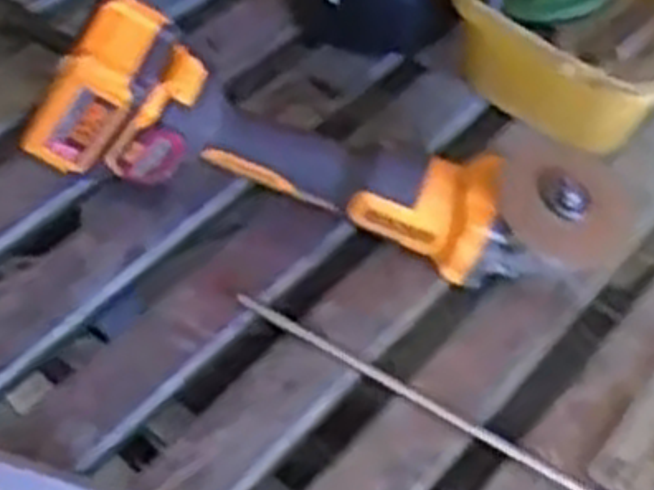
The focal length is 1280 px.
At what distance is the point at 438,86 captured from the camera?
3.033 ft

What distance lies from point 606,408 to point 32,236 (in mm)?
374

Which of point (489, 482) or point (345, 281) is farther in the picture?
point (345, 281)

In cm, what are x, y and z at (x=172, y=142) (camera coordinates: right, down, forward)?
(-9.5, -6.3, 78.3)

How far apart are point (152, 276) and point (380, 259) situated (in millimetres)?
147

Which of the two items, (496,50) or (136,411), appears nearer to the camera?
(136,411)

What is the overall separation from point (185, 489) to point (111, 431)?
58mm

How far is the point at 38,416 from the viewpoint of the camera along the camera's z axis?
742mm

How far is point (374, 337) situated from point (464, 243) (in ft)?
0.273

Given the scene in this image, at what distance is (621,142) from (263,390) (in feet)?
1.097

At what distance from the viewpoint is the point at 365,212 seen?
794 mm

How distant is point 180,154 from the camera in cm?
79.0

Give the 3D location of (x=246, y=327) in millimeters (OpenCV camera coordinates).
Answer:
(-49, 51, 792)

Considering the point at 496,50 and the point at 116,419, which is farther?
the point at 496,50

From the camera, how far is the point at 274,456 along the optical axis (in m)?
0.747

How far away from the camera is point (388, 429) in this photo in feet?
2.450

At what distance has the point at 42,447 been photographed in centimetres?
71.7

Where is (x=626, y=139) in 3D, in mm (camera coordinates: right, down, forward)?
(217, -77, 925)

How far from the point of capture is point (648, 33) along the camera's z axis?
0.878m

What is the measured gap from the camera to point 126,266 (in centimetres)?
80.0

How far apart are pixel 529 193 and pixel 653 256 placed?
16.2 cm
